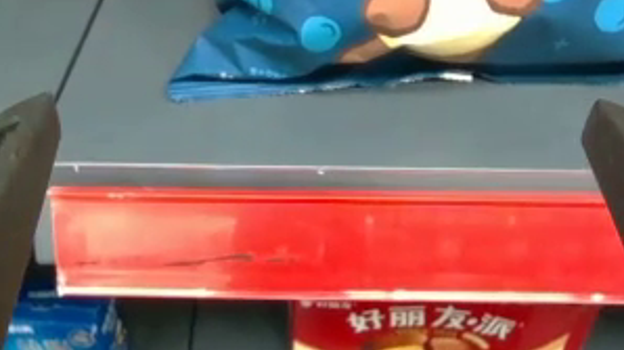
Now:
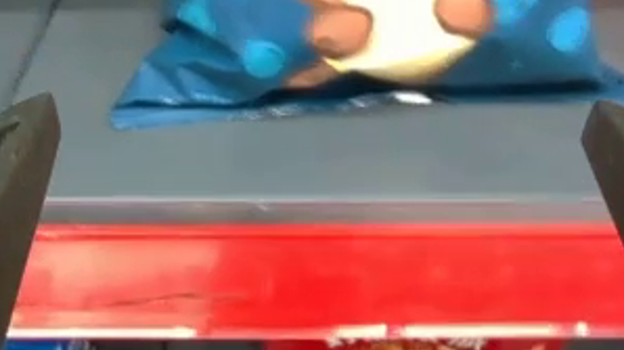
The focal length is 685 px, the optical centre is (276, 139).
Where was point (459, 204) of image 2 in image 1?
[506, 174]
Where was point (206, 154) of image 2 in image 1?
[262, 125]
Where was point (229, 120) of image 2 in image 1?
[282, 94]
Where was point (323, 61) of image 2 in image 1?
[377, 37]
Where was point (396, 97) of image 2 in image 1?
[443, 75]
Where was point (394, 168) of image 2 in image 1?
[443, 141]
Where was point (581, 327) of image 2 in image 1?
[621, 295]
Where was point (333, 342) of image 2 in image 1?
[360, 326]
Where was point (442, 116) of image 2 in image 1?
[489, 94]
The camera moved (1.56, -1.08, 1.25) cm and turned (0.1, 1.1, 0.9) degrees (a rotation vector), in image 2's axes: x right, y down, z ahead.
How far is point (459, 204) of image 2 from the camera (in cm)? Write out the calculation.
In image 1: (506, 174)
Lens distortion: small
Corrected for the turn = (506, 174) rotated by (-0.1, -1.1, -0.9) degrees = (492, 171)
Parallax in x = 492 - 459 = 33 px
Pixels from centre = 492 - 276 = 216 px
Depth = (focal length · move right - pixels from centre · move ahead) / parallax = (685 · 1.56 - 216 · 1.25) / 33 = (1068.6 - 270) / 33 = 798.6 / 33 = 24.2 cm
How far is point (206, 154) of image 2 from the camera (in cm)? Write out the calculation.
In image 1: (262, 125)
Lens distortion: small
Corrected for the turn = (262, 125) rotated by (-0.1, -1.1, -0.9) degrees = (249, 127)
Parallax in x = 249 - 206 = 43 px
Pixels from centre = 249 - 276 = -27 px
Depth = (focal length · move right - pixels from centre · move ahead) / parallax = (685 · 1.56 - (-27) · 1.25) / 43 = (1068.6 - (-33.75)) / 43 = 1102.35 / 43 = 25.6 cm
